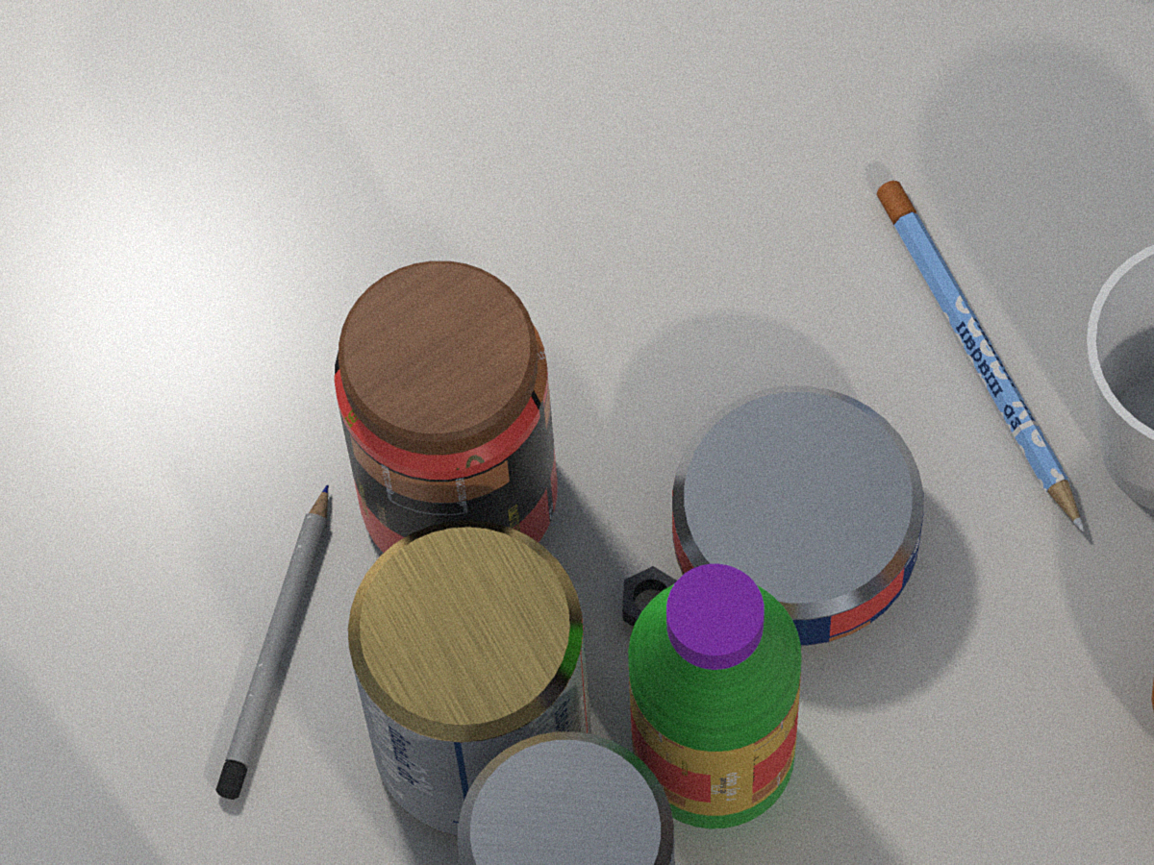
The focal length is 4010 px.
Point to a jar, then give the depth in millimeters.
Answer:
[445,404], 1269 millimeters

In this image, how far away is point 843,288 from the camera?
1.419 m

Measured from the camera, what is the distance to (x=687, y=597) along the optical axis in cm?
122.9

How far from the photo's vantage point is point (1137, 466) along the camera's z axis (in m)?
1.344

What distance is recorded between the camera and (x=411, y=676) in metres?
1.251

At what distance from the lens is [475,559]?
126.5cm

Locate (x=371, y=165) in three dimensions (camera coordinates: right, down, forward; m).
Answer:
(-0.074, -0.096, 1.444)

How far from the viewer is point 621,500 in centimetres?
139.0

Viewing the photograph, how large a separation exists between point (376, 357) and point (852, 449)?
179 millimetres

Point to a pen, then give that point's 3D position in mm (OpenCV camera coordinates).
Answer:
(273, 650), at (-103, 74, 1364)

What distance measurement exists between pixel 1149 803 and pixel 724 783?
0.151 metres

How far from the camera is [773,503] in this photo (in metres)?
1.350

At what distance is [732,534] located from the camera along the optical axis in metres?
1.346

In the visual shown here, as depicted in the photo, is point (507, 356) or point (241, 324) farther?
point (241, 324)

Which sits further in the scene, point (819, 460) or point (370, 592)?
point (819, 460)

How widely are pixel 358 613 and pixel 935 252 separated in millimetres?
276

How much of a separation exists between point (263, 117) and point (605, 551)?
210 millimetres

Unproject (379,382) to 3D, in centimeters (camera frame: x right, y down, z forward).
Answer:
(-6.3, -1.6, 127.3)

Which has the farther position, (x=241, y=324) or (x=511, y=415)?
(x=241, y=324)
